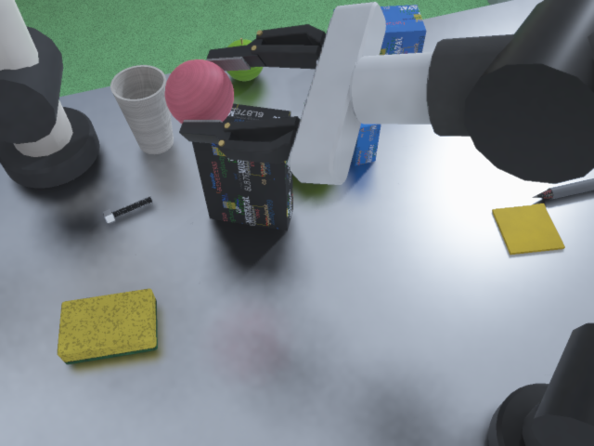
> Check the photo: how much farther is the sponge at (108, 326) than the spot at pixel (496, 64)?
By about 273 mm.
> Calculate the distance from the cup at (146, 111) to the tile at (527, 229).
Best guess: 492 mm.
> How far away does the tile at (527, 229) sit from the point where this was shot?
It's about 670 mm away.
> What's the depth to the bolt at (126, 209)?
Estimated at 687 mm.
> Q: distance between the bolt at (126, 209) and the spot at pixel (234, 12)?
About 1703 mm, straight-line.
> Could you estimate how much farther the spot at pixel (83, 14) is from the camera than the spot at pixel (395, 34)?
1402 mm farther.
